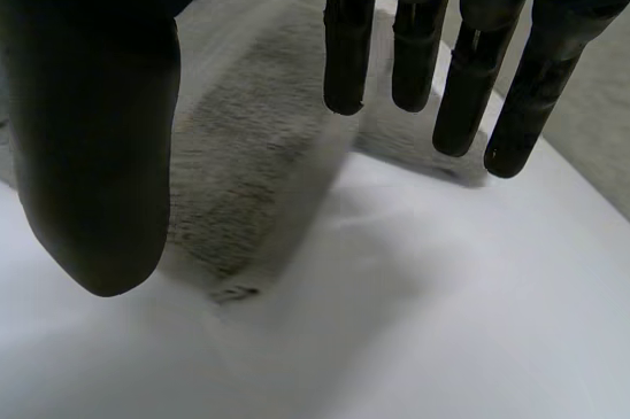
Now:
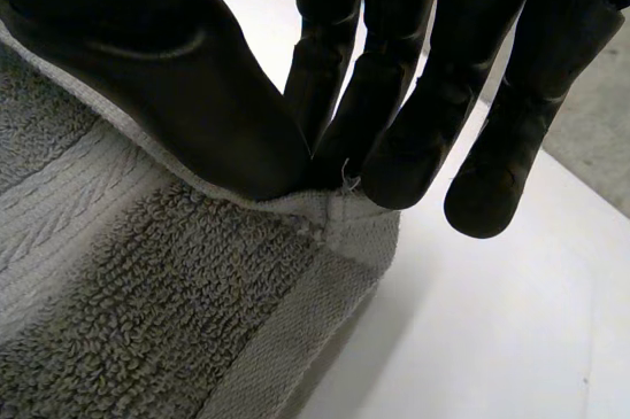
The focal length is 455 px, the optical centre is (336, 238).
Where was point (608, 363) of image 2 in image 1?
out of view
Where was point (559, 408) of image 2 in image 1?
out of view
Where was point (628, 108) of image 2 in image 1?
out of view
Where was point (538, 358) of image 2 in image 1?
out of view
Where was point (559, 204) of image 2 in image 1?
out of view
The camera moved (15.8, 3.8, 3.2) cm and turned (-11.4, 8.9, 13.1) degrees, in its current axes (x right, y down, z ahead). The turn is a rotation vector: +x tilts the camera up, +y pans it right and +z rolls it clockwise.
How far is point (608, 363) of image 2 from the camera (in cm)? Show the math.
Same point in image 1: out of view, so can't triangulate
Estimated depth ~ 27.6 cm
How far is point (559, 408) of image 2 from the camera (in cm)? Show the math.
Same point in image 1: out of view, so can't triangulate
Estimated depth ~ 22.4 cm
